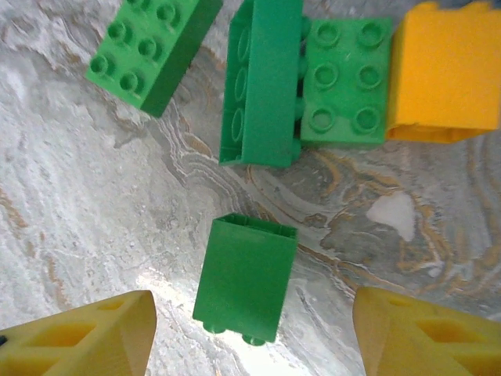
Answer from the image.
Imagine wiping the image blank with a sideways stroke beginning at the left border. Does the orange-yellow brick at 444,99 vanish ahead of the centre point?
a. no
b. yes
a
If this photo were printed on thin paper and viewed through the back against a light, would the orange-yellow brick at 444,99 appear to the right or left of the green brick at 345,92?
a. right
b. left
b
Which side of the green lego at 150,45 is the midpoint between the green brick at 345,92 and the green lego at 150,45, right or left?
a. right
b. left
a
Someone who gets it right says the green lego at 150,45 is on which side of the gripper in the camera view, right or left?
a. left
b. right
a
